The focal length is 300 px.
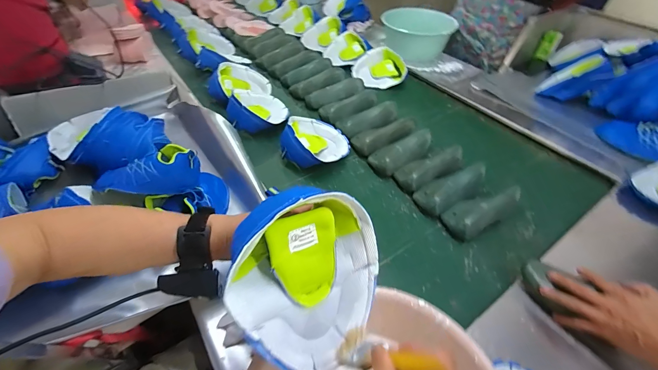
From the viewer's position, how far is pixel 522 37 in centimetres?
116.7

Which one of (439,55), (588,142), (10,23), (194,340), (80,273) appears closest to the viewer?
(80,273)

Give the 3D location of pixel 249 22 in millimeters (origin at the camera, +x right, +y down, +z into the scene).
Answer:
(-388, -793, 1484)

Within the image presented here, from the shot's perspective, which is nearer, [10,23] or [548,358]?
[548,358]

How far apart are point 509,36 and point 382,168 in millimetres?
893

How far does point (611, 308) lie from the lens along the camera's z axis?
47.3 cm

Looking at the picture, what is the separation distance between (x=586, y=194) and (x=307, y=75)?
0.941m

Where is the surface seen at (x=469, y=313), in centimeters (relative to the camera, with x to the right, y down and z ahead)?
(26.4, 24.2, 57.2)

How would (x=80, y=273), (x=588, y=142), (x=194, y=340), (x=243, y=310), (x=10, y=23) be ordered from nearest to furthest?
1. (x=243, y=310)
2. (x=80, y=273)
3. (x=194, y=340)
4. (x=10, y=23)
5. (x=588, y=142)

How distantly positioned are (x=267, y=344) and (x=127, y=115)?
67.5 centimetres

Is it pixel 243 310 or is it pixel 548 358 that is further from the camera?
pixel 548 358

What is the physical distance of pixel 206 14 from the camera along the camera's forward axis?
1.641 m

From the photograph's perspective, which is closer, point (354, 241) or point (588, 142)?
point (354, 241)

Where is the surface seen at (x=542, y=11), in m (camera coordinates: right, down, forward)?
(0.816, -0.660, 1.161)

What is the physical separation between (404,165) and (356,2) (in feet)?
3.535

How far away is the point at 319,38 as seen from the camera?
56.62 inches

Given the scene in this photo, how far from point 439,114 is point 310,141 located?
0.525 meters

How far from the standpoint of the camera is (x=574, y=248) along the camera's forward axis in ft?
2.439

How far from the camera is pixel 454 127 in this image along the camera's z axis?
103.0 centimetres

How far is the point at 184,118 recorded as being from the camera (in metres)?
0.949

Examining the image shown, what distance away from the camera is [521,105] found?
3.618ft

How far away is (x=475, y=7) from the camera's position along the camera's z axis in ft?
4.266

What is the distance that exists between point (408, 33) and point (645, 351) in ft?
4.143
